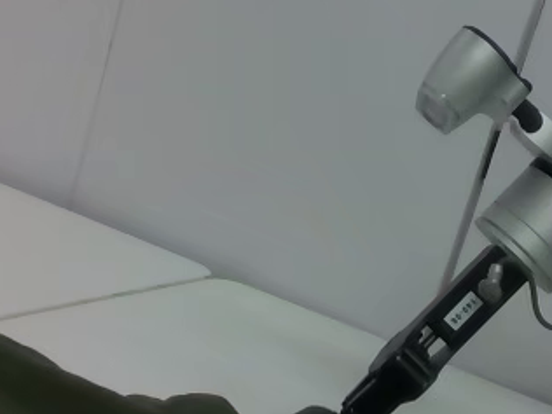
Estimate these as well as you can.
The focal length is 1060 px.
* **the surface at <46, 172> to the surface at <103, 177> straight line:** 6.6cm.
* **estimated depth of the surface at <531, 2>:** 84.9cm.
* **the surface at <531, 2> ↔ the surface at <294, 109> distance:** 22.1cm.
